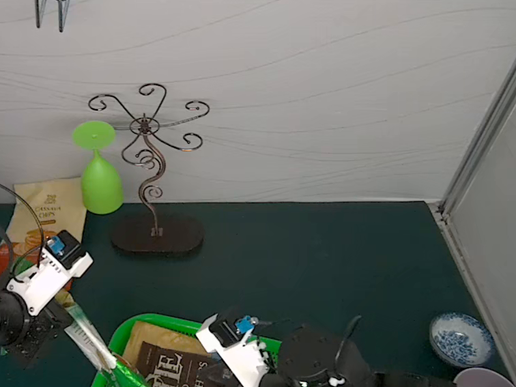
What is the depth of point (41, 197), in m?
1.200
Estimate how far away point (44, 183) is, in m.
1.206
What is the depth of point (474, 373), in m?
0.899
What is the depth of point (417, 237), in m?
1.208
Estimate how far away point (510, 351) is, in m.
1.052
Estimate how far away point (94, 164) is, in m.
0.939
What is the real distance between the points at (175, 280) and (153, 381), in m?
0.341
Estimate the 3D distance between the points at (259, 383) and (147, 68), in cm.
68.2
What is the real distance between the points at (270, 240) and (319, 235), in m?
0.120
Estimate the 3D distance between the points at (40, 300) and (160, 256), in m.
0.606
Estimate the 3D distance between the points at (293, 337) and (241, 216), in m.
0.755
